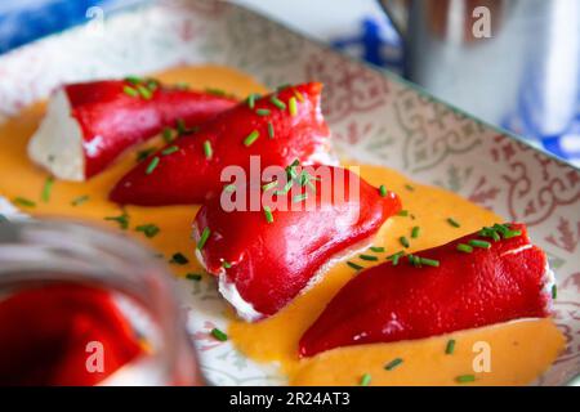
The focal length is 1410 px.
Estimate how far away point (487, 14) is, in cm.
55.1
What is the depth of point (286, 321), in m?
0.467
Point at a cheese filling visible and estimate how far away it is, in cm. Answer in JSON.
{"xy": [59, 140], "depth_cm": 54.7}
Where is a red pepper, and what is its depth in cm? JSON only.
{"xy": [436, 294], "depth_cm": 45.7}
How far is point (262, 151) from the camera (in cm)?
51.8
